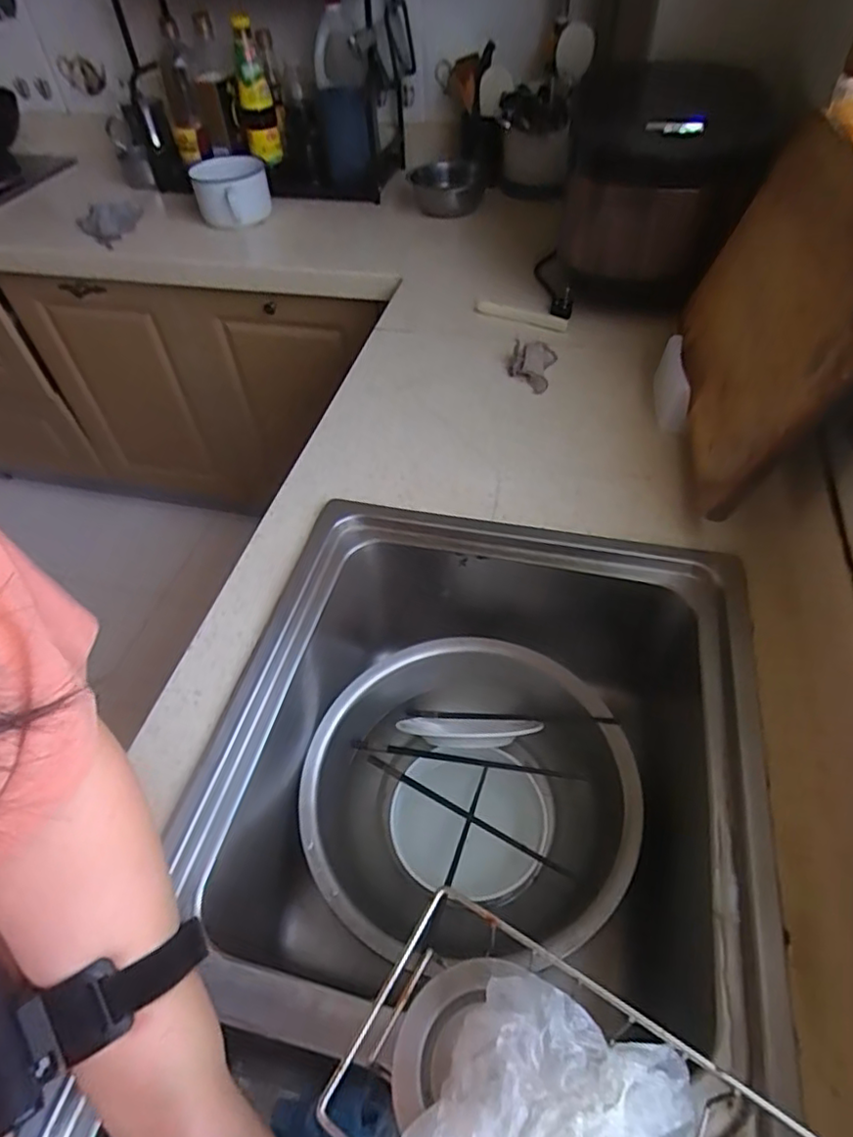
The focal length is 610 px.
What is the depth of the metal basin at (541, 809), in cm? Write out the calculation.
Edges: (298, 799), (643, 799)
True span ≈ 35.2 cm
Span in the image = 643 - 298 = 345 px
Distance = focal length × true span / span in the image = 610 × 35.2 / 345 = 62.2 cm
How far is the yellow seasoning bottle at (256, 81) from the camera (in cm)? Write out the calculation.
Edges: (235, 13), (270, 167)
True span ≈ 31.3 cm
Span in the image = √((270 - 235)² + (167 - 13)²) = 158 px
Distance = focal length × true span / span in the image = 610 × 31.3 / 158 = 120.8 cm
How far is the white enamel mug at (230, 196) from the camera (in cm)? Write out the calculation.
Edges: (193, 191), (270, 191)
True span ≈ 14.9 cm
Span in the image = 270 - 193 = 77 px
Distance = focal length × true span / span in the image = 610 × 14.9 / 77 = 118.0 cm
